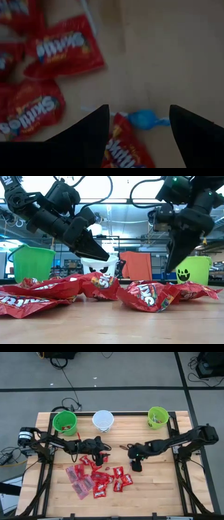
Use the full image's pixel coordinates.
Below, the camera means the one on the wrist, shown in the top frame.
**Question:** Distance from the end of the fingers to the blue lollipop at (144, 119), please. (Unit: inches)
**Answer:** Distance is 1.4 inches.

